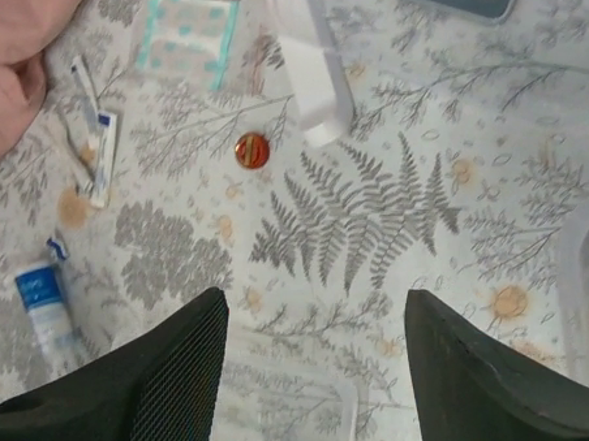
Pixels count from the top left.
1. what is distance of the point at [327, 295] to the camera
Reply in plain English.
The point at [327, 295] lies at roughly 38.5 centimetres from the camera.
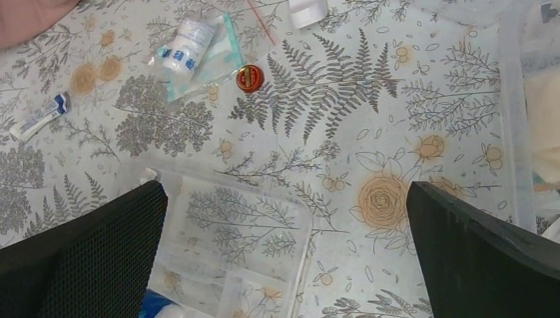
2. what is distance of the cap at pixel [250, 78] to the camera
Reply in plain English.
The cap at pixel [250, 78] lies at roughly 40.1 centimetres from the camera.
